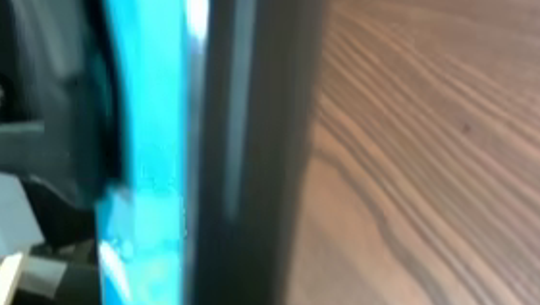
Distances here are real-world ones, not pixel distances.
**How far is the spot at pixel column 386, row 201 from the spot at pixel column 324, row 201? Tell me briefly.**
About 0.070 metres.

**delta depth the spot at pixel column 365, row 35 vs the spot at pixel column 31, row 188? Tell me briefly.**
Close to 0.321 metres.

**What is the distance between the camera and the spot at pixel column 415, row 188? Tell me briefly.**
Maybe 0.441 metres.

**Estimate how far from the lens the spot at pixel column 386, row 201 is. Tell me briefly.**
0.459 metres, roughly.

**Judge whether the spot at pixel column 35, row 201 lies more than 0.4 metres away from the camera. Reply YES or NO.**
NO

